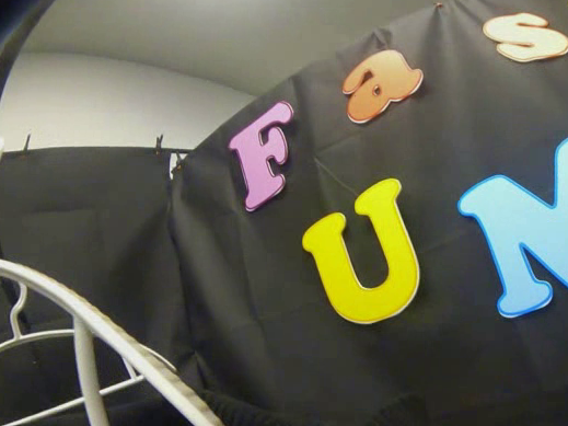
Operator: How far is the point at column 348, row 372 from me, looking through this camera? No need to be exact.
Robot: approx. 66 cm
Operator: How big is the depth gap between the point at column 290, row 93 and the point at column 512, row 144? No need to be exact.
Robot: approx. 54 cm
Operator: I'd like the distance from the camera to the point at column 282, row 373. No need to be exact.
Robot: approx. 78 cm
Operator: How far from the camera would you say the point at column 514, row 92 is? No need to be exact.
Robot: approx. 60 cm
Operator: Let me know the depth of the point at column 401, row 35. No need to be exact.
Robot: approx. 89 cm
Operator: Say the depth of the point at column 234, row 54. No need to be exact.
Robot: approx. 232 cm
